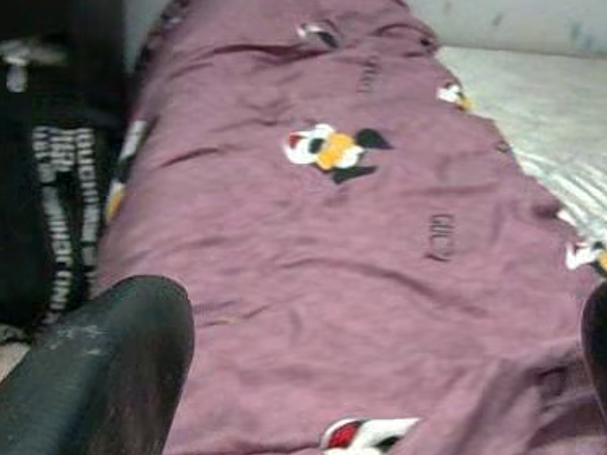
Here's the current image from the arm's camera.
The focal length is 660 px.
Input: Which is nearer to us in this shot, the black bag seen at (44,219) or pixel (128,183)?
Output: pixel (128,183)
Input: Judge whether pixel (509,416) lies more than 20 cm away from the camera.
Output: yes
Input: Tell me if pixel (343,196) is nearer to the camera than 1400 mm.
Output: yes
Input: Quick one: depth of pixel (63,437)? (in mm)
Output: 61
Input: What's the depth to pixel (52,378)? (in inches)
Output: 2.7
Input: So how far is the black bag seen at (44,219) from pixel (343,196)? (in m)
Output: 0.578
